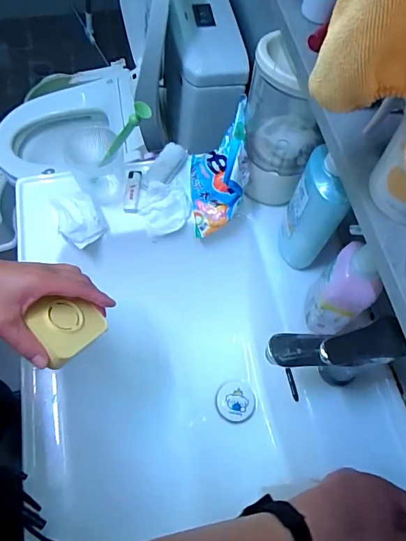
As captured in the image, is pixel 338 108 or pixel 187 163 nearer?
pixel 338 108

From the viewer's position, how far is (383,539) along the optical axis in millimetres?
442

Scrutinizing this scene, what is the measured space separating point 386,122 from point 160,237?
0.412 metres

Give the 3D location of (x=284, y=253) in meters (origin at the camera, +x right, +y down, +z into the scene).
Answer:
(0.132, -0.028, 0.665)

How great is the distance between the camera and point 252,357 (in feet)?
2.304

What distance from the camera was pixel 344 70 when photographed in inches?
8.47

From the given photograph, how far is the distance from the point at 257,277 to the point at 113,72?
93.7 centimetres

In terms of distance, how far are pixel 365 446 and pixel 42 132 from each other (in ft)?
3.886

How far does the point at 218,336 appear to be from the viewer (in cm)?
70.8

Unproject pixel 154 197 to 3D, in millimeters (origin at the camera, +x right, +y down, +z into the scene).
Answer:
(-78, -117, 662)

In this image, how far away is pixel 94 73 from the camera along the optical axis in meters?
1.300

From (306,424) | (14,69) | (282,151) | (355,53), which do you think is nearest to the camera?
(355,53)

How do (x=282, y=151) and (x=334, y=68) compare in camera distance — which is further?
(x=282, y=151)

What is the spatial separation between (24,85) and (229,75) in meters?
1.356

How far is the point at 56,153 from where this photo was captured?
4.019 feet

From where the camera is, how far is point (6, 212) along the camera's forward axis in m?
1.446

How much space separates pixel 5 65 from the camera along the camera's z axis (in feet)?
6.196

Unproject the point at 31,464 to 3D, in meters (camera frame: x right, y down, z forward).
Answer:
(-0.203, 0.229, 0.485)

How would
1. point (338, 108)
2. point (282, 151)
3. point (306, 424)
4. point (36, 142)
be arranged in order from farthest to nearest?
point (36, 142) > point (306, 424) > point (282, 151) > point (338, 108)

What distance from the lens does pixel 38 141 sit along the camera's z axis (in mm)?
1239

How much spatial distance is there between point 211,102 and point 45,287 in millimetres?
704

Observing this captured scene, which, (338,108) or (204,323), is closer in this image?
(338,108)

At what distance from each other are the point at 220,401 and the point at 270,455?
4.45 inches
